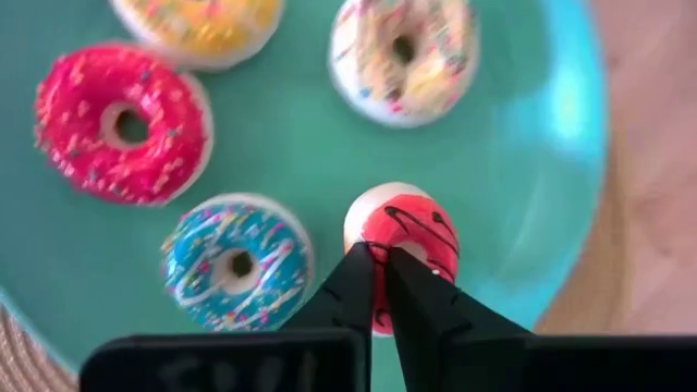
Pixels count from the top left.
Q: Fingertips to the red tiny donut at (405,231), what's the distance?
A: 0.012 meters
